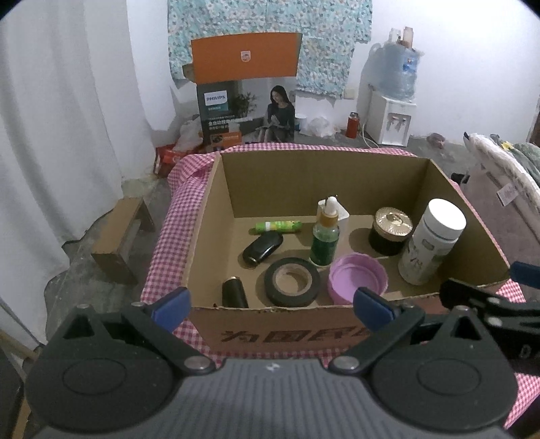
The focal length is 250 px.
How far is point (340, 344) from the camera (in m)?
0.23
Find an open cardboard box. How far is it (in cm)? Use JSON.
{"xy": [216, 209], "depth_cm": 27.5}
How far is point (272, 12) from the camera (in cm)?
115.7
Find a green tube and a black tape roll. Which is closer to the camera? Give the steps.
Green tube: pixel (278, 225), depth: about 34.9 cm
Black tape roll: pixel (291, 280), depth: about 29.9 cm
Comparison: 29.9 < 34.9
Answer: black tape roll
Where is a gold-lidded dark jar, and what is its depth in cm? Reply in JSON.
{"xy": [389, 230], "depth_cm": 30.9}
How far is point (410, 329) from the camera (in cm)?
7.2
